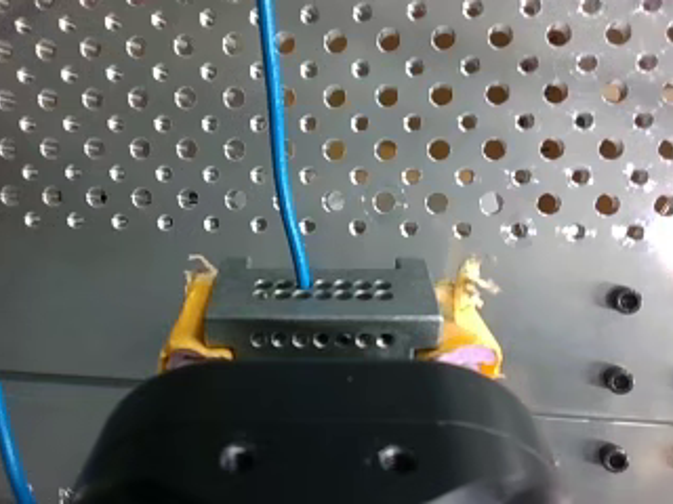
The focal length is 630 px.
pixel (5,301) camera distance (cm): 27.3
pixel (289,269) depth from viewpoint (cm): 12.7
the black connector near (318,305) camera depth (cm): 11.7
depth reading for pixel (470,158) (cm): 23.7
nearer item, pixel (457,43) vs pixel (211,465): pixel (211,465)
